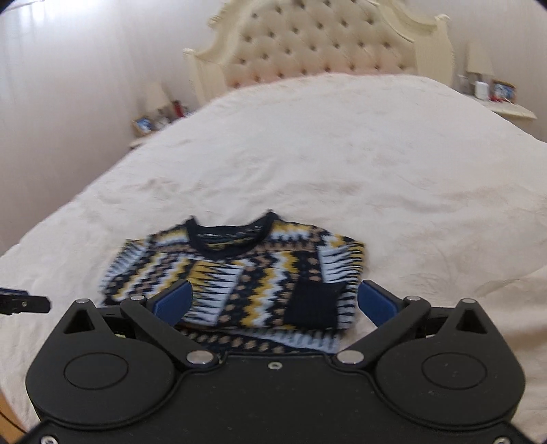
Q1. As seen in the photo, which lies farther from the camera: the navy cuff near (x=315, y=303) or the spot at (x=274, y=247)? Reply in plain English.
A1. The more distant is the spot at (x=274, y=247).

Q2. What's the camera depth reading for the spot at (x=225, y=119), in centimeters? No need to be exact. Reply in plain English.
A2. About 105 cm from the camera.

Q3. The spot at (x=211, y=210): less than 110 cm from camera?
A3. yes

